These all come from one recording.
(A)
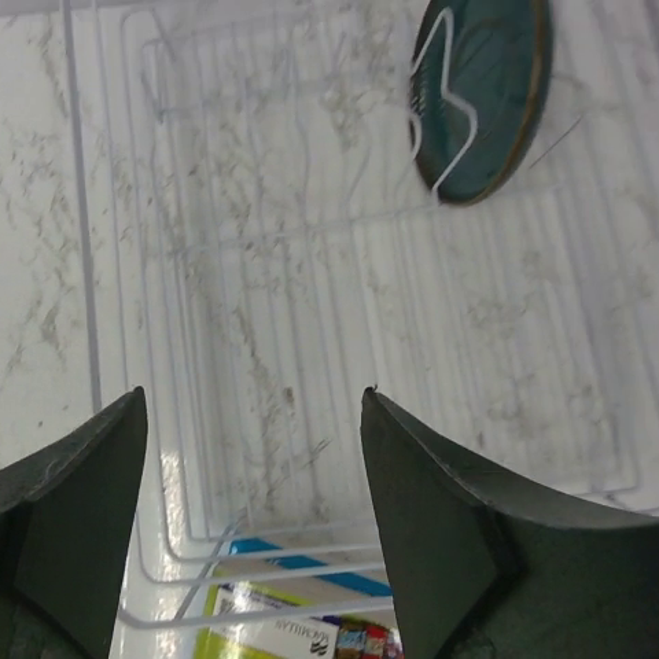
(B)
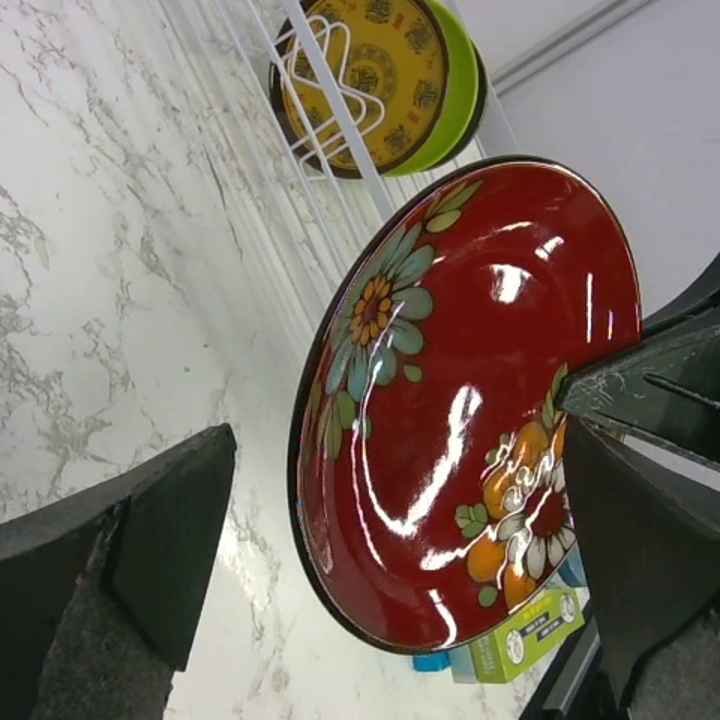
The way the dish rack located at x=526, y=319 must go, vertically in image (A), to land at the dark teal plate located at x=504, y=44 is up.
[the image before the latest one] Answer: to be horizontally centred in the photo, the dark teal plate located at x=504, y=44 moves left.
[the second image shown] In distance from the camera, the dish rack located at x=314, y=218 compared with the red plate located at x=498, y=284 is farther.
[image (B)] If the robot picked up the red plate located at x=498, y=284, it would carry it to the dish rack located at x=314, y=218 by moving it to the left in the frame.
